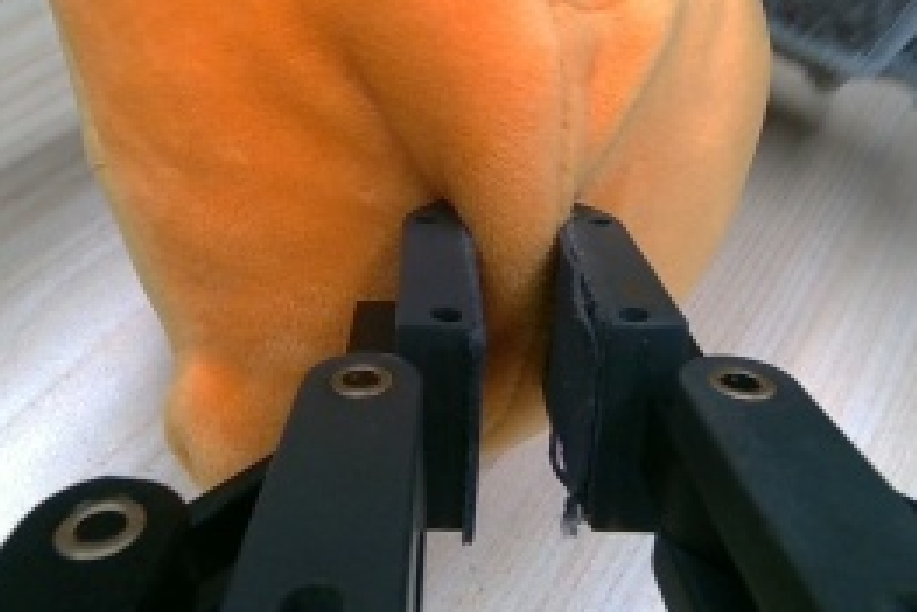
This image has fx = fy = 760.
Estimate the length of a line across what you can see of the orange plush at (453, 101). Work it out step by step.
Physical size: about 10.4 cm
Edge pixels: (90, 146), (768, 63)
Apparent size = sqrt((768 - 90)^2 + (146 - 63)^2) = 683 px
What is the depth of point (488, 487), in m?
0.16
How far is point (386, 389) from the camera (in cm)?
6.9
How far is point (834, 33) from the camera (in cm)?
17.4
